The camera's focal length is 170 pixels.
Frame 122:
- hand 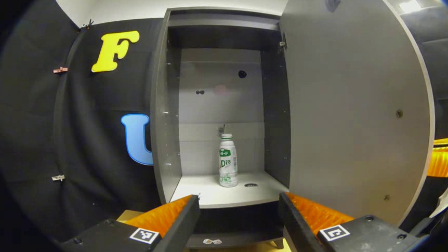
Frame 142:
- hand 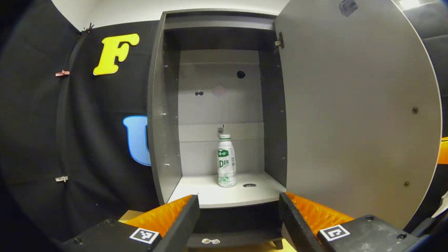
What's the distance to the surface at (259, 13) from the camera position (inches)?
approximately 15.3 in
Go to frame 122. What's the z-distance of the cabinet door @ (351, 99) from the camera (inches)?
approximately 8.1 in
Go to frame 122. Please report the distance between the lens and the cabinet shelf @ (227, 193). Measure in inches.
approximately 18.2 in
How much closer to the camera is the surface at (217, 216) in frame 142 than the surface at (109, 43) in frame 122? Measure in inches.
4.4 in
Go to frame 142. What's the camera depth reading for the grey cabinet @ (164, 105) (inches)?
approximately 18.2 in
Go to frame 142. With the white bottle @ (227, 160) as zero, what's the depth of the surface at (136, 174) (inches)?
approximately 9.2 in
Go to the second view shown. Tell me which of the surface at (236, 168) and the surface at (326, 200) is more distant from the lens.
the surface at (236, 168)
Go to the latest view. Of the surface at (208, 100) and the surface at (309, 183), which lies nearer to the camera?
the surface at (309, 183)
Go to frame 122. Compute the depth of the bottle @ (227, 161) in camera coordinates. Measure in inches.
approximately 20.2 in
